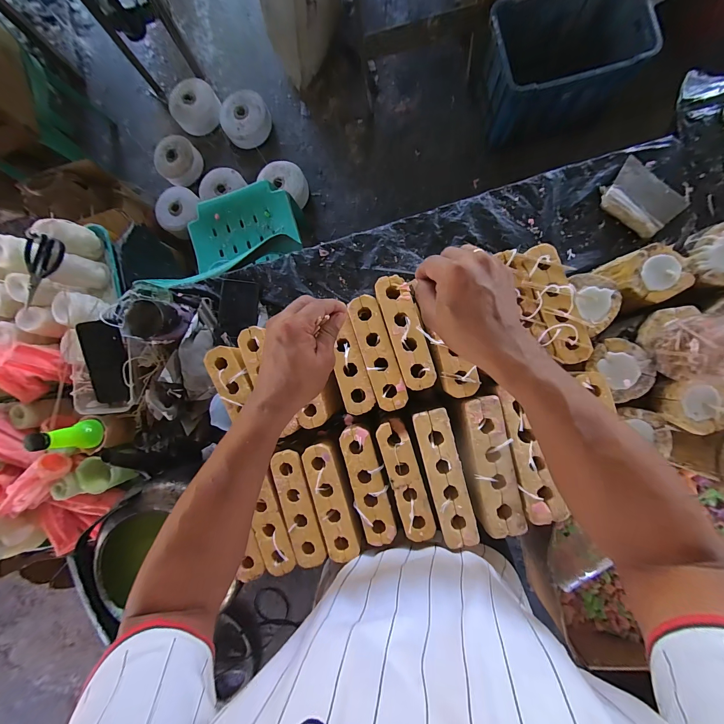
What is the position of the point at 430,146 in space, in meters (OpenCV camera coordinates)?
(0.289, -0.916, 1.316)

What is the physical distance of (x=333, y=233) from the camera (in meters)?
1.338

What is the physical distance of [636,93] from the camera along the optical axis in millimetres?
1252

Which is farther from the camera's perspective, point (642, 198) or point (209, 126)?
point (209, 126)

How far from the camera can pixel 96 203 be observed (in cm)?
123.9

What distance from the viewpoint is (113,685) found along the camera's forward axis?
226mm

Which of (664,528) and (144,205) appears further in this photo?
(144,205)

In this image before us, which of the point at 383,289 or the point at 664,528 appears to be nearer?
the point at 664,528

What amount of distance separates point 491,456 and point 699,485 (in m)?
0.549

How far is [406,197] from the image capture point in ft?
4.464

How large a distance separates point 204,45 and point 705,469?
2323 mm

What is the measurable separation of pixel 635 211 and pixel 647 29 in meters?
1.010

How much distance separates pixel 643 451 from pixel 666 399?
26.8 cm

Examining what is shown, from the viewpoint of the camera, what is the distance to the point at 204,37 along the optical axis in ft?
4.834

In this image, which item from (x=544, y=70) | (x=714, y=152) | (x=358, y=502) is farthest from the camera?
(x=544, y=70)

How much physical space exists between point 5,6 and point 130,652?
2314 mm

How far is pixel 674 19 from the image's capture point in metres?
1.149

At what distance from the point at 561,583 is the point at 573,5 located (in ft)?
5.854

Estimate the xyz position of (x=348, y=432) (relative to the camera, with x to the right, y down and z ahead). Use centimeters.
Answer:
(-1.9, 9.7, 42.9)

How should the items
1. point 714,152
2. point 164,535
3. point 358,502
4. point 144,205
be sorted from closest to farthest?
1. point 164,535
2. point 358,502
3. point 714,152
4. point 144,205

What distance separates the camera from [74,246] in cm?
65.3

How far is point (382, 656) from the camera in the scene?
0.793 feet

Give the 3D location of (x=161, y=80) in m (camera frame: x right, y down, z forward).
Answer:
(-0.962, -1.354, 1.488)
